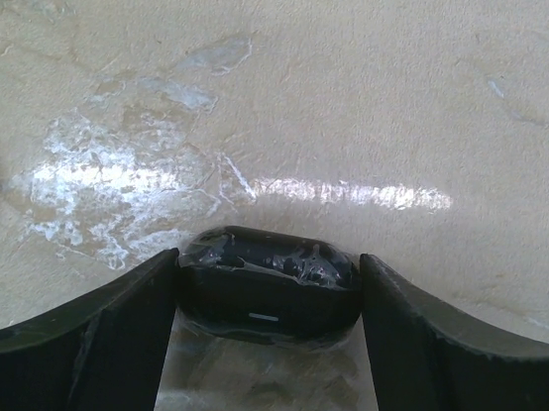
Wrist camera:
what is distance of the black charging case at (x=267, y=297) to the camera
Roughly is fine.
5 in

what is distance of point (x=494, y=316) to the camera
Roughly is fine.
6 in

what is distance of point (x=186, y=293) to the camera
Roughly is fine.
5 in

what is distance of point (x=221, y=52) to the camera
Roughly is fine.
6 in

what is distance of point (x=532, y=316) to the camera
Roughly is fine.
6 in

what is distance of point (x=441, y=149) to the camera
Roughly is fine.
6 in

